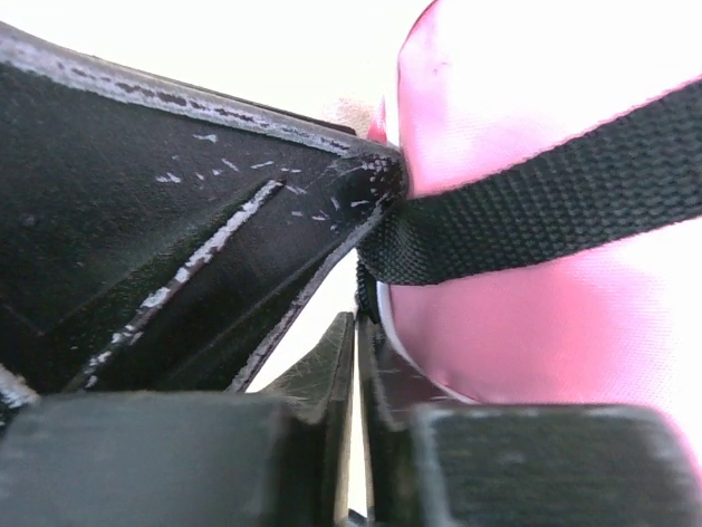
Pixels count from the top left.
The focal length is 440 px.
Tell me how far into the scene the point at [99, 252] sits, measured from the camera. [cm] 6.5 cm
Who is nearer to the camera, the point at [454, 296] or the point at [683, 341]? The point at [683, 341]
Nearer to camera: the point at [626, 114], or the point at [364, 248]? The point at [626, 114]
I need the actual distance from the point at [683, 341] to the point at [69, 261], not the on-screen one. [cm] 11.3 cm
